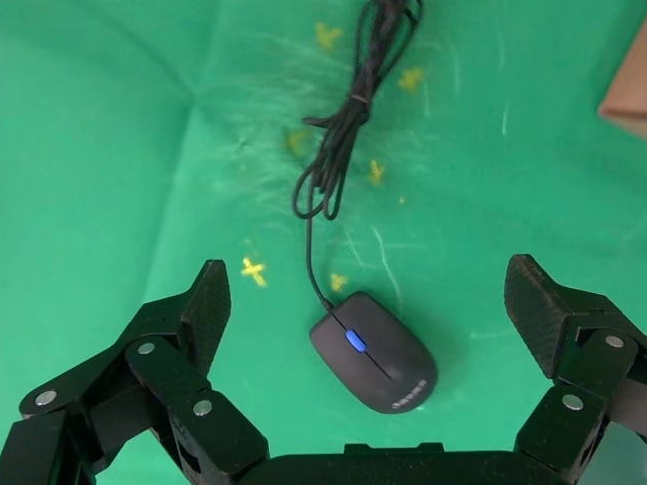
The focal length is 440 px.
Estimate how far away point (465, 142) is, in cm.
27.4
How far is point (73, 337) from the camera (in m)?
0.26
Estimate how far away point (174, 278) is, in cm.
26.2
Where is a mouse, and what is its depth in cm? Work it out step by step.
Location: (378, 359)
Edges: (346, 386), (406, 327)
Apparent size = √((406 − 346)² + (386 − 327)²) = 84 px
True size ≈ 6.0 cm
Depth = focal length × true size ÷ apparent size = 440 × 6.0 ÷ 84 = 31.4 cm
